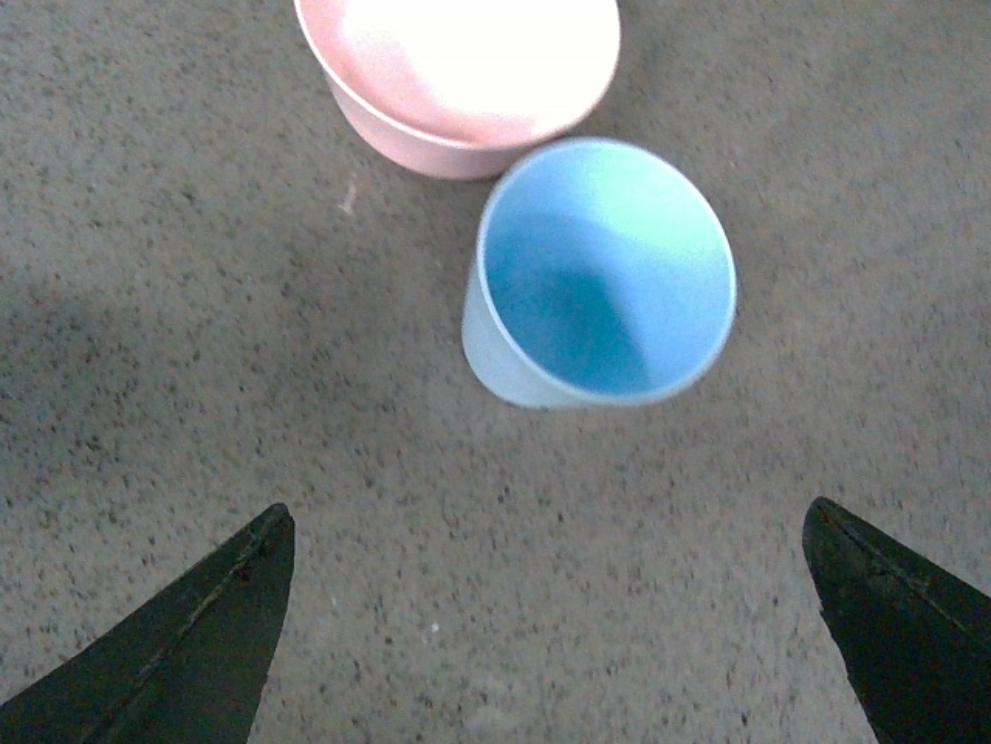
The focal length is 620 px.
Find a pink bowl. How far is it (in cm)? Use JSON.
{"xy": [452, 86], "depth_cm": 25.8}
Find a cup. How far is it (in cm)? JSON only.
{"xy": [582, 337], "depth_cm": 24.8}
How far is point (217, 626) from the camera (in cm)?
7.6
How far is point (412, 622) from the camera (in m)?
0.216
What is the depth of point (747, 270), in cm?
27.8
